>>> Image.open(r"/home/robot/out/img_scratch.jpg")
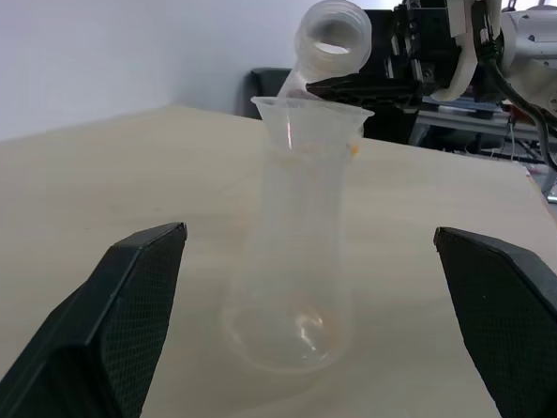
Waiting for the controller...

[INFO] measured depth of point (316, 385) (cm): 20.6
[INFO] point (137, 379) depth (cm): 6.9
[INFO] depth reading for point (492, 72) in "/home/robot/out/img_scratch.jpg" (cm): 23.3
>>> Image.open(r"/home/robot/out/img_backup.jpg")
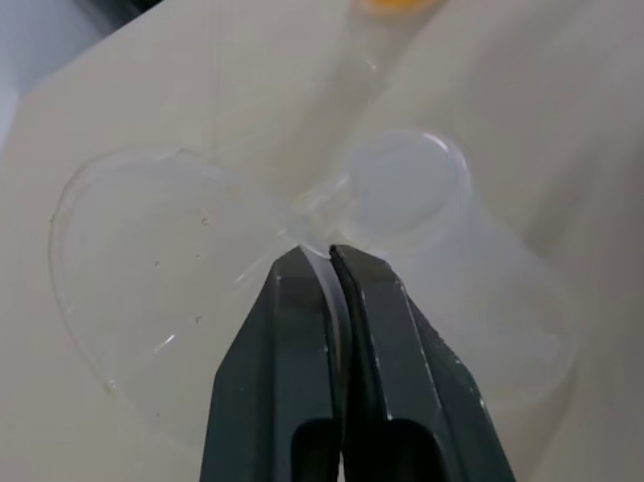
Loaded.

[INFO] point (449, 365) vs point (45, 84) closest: point (449, 365)
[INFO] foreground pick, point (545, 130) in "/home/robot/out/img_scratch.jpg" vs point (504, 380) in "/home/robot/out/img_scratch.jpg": point (504, 380) in "/home/robot/out/img_scratch.jpg"
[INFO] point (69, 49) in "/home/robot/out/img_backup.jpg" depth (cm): 83.0
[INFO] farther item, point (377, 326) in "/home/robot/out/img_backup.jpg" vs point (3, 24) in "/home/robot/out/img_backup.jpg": point (3, 24) in "/home/robot/out/img_backup.jpg"
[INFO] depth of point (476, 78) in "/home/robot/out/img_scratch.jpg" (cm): 24.5
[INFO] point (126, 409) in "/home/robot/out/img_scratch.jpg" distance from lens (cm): 6.5
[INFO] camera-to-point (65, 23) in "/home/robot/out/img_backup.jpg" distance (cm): 83.6
